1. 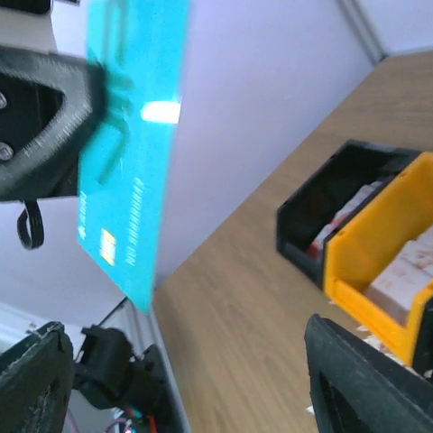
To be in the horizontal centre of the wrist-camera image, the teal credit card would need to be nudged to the right.
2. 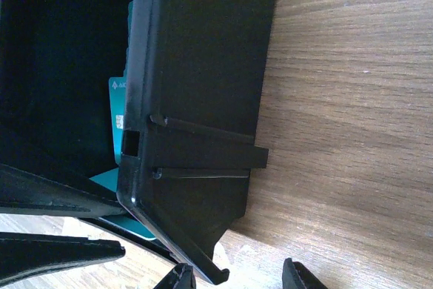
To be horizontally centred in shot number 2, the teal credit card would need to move right.
